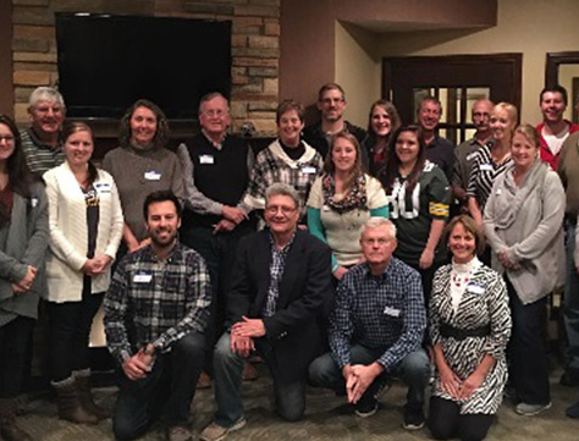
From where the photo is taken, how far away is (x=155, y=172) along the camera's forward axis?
12.4ft

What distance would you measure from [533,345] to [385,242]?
88 centimetres

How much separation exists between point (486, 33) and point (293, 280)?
332cm

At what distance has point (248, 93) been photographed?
17.4ft

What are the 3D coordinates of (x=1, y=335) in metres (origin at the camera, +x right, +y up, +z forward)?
(-1.18, -0.47, 3.27)

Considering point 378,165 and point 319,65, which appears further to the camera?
point 319,65

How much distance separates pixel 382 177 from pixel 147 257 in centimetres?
127

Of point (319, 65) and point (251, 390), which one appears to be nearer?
point (251, 390)

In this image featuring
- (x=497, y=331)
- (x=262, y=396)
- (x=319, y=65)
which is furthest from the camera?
(x=319, y=65)

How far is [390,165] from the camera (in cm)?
383

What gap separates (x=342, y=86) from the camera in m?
5.66

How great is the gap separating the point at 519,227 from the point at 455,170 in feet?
2.37

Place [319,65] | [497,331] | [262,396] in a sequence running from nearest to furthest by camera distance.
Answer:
[497,331] < [262,396] < [319,65]

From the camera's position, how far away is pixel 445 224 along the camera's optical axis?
147 inches

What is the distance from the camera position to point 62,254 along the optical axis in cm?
341

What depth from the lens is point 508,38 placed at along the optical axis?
18.7 feet

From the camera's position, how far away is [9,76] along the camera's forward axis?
4.97m

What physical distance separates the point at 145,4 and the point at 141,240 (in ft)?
6.67

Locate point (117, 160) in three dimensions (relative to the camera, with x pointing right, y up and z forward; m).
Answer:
(-0.83, 0.29, 3.74)

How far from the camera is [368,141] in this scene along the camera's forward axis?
4308 mm

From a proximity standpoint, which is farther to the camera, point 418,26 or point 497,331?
point 418,26

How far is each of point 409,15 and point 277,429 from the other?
134 inches

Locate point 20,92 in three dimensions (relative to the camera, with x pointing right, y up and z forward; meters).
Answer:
(-1.71, 0.82, 4.97)
